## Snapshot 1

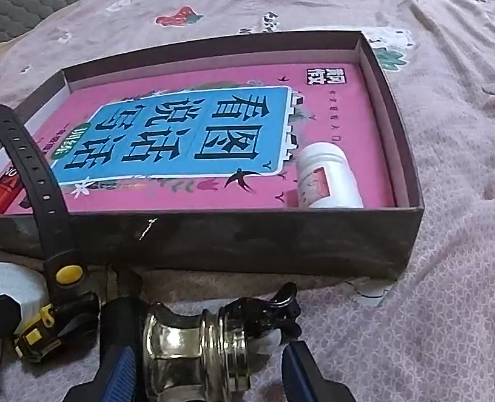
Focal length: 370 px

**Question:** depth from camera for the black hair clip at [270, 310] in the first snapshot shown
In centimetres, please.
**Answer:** about 13.4cm

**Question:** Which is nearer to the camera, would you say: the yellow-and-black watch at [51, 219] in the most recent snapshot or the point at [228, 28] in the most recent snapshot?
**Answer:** the yellow-and-black watch at [51, 219] in the most recent snapshot

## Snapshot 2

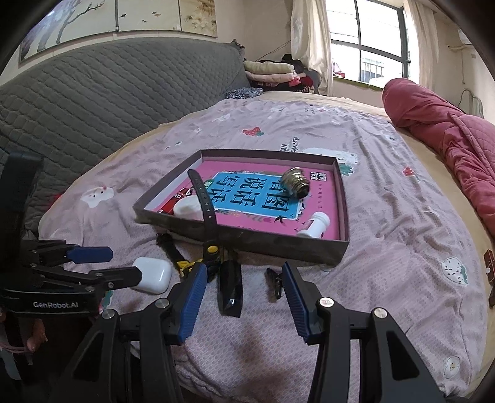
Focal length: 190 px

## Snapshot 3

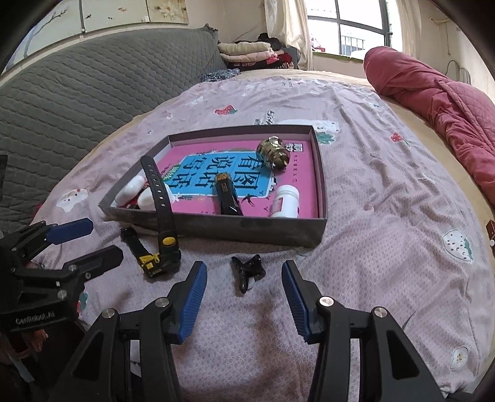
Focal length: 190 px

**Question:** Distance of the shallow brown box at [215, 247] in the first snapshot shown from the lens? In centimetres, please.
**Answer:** about 15.5cm

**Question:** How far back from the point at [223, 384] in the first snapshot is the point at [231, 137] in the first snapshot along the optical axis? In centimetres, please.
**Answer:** about 12.4cm

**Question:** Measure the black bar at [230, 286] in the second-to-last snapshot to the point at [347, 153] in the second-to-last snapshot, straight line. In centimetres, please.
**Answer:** about 44.1cm

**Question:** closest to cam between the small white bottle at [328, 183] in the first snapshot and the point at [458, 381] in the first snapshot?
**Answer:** the point at [458, 381] in the first snapshot

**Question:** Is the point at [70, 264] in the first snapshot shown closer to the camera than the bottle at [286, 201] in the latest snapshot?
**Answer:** yes

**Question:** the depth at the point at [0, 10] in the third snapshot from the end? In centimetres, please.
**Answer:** about 70.8cm

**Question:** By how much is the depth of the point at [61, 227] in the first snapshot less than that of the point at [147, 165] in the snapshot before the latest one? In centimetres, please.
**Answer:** 28.0cm

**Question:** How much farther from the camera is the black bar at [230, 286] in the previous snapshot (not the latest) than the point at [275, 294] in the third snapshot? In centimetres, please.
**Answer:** 3.1cm

